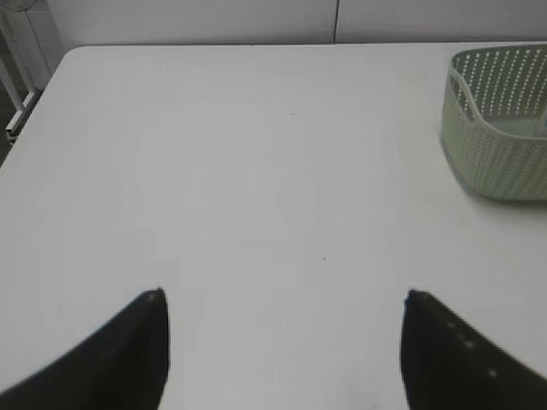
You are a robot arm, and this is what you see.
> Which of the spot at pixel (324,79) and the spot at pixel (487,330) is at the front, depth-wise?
spot at pixel (487,330)
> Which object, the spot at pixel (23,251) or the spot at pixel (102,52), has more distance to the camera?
spot at pixel (102,52)
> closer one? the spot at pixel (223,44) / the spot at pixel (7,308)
spot at pixel (7,308)
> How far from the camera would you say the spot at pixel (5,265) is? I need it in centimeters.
42.3
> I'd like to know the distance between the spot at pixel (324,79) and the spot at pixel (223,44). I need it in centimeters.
17.4
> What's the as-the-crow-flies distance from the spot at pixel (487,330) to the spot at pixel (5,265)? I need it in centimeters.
41.3
